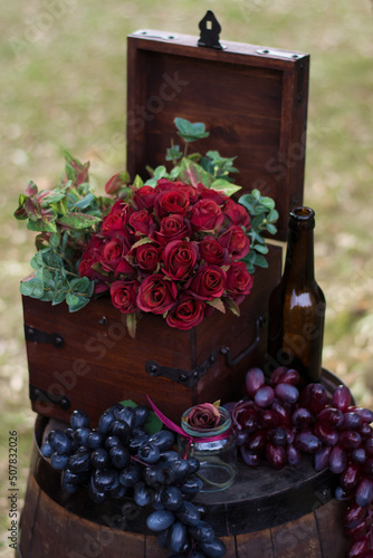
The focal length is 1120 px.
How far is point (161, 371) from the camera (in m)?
1.299
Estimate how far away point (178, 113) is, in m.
1.531
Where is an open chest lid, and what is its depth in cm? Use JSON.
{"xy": [226, 108], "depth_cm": 148.8}
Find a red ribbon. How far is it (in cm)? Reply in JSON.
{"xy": [182, 431], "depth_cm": 126.0}
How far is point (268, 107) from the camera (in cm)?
144.2
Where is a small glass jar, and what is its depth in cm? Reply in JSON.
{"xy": [211, 451], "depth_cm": 126.9}
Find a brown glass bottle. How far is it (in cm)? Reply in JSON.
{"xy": [297, 305], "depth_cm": 137.4}
